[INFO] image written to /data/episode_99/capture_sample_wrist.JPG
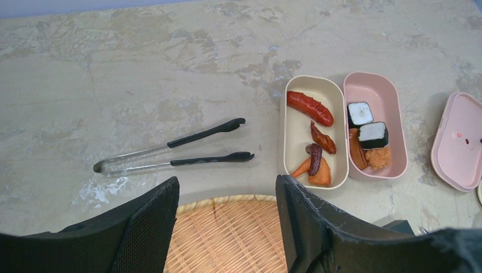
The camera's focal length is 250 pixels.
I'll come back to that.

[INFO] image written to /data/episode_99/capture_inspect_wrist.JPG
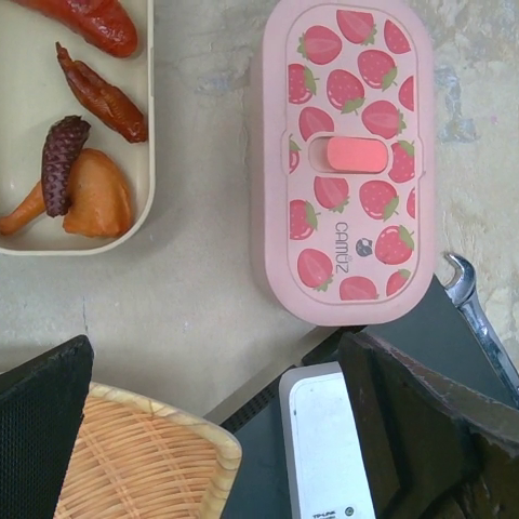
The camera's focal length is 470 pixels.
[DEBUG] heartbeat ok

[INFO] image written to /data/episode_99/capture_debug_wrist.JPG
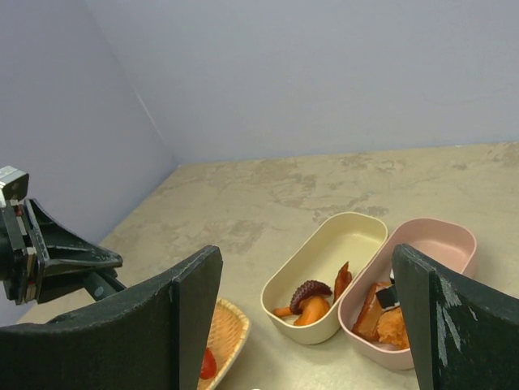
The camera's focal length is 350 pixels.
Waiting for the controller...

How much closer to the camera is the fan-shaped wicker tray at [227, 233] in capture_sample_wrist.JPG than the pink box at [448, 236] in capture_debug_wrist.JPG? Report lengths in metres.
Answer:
0.102
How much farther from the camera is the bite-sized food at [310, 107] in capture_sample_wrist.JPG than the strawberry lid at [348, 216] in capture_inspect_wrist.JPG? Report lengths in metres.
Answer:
0.155
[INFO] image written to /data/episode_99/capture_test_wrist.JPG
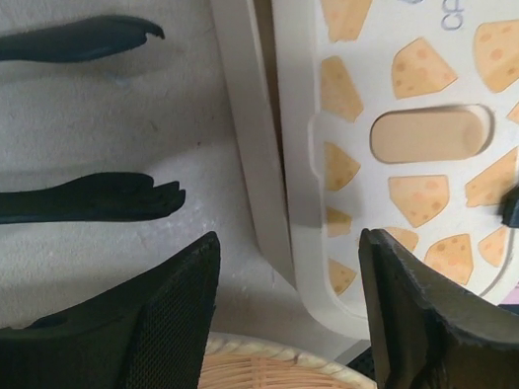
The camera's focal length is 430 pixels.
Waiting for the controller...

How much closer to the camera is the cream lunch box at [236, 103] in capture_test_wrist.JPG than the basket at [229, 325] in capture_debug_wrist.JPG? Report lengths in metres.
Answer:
0.238
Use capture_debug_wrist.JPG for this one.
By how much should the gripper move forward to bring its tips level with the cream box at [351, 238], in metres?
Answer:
0.231
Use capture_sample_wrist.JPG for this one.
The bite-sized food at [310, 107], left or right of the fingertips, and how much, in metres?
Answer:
right by 0.119
